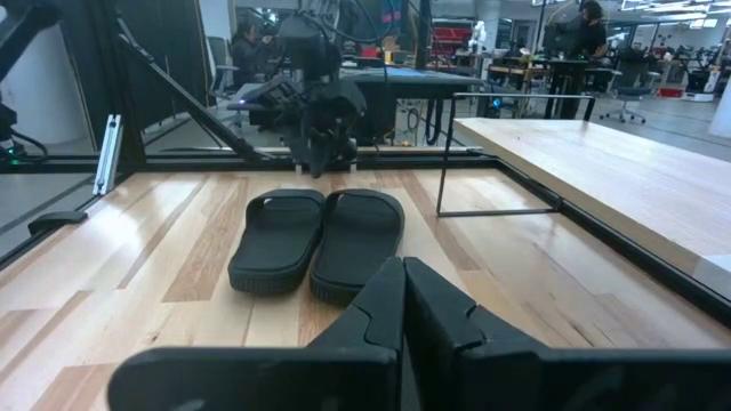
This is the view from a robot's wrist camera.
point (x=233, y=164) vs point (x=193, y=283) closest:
point (x=193, y=283)
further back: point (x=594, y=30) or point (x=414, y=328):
point (x=594, y=30)
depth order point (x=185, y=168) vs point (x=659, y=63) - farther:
point (x=659, y=63)
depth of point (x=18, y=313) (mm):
343
